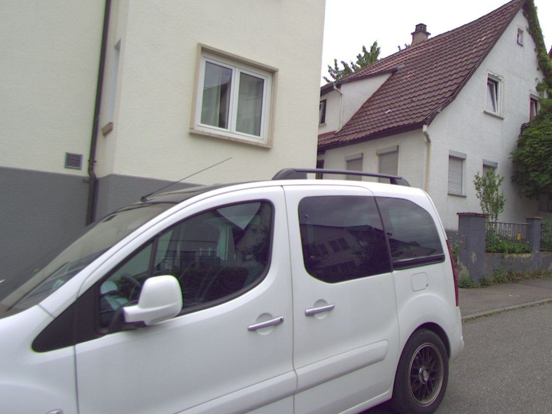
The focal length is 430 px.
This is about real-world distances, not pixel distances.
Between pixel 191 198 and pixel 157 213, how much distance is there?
20 cm

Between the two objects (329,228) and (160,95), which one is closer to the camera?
(329,228)

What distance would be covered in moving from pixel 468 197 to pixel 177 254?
10.1 meters

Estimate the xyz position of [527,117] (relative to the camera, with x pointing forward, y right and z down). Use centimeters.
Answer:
(1310, 812, -279)

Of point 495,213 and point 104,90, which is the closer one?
point 104,90

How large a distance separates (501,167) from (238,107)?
8.80 meters

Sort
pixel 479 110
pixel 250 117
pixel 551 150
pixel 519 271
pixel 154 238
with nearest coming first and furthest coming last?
pixel 154 238 → pixel 250 117 → pixel 519 271 → pixel 551 150 → pixel 479 110

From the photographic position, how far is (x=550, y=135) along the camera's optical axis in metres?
11.3

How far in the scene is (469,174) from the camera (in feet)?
38.2

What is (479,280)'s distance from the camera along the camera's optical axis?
9281 millimetres

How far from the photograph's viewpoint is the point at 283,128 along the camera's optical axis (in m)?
7.91

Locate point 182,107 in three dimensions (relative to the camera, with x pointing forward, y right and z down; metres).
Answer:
(6.94, -1.46, -1.52)

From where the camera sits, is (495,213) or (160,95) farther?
(495,213)

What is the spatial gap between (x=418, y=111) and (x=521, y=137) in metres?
4.23

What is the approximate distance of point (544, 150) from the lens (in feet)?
36.7

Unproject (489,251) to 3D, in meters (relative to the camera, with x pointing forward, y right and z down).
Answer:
(9.54, 4.96, 0.99)

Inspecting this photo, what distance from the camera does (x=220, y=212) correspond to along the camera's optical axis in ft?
7.90

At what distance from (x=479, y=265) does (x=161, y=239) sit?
28.8 feet

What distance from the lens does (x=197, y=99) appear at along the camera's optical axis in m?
7.13

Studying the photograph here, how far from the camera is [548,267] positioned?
10.5 m

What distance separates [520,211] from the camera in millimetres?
12811

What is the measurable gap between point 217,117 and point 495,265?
703 centimetres

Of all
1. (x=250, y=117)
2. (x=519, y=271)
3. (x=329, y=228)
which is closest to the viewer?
(x=329, y=228)
